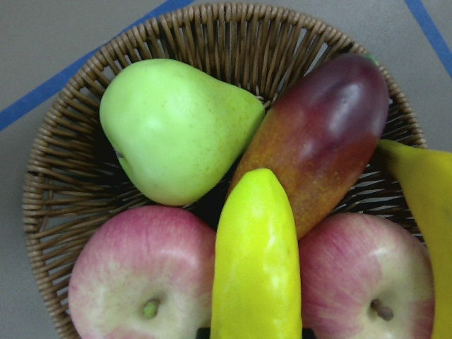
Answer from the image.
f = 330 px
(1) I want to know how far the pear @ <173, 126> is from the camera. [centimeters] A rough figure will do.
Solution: 15 cm.
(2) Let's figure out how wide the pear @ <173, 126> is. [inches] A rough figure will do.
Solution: 3 in.
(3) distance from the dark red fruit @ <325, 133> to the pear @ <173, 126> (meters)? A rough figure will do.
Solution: 0.07 m.
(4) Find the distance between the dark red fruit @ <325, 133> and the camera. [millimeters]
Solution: 149 mm.
